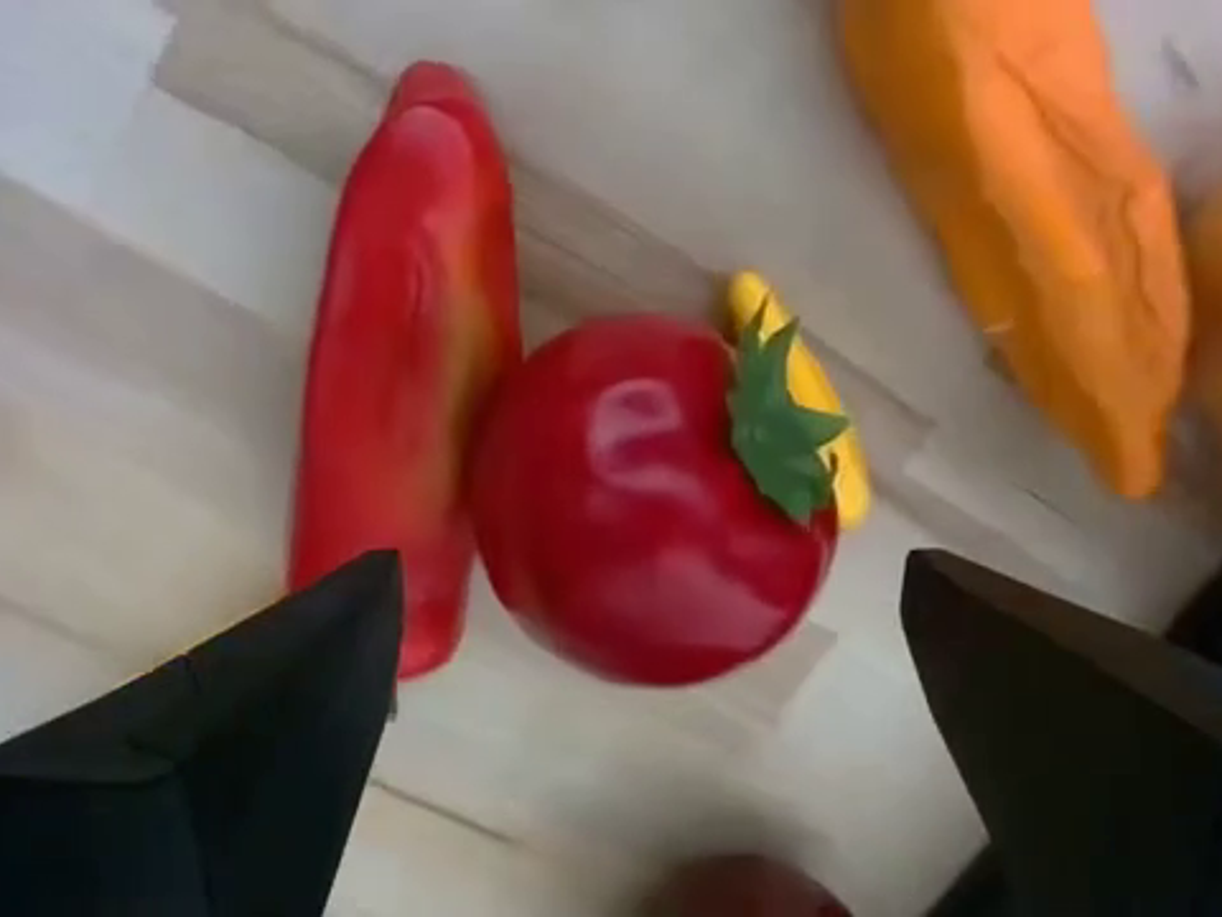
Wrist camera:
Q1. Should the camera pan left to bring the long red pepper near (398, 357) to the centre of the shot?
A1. yes

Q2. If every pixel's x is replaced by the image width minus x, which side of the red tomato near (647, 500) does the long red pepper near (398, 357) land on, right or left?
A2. right

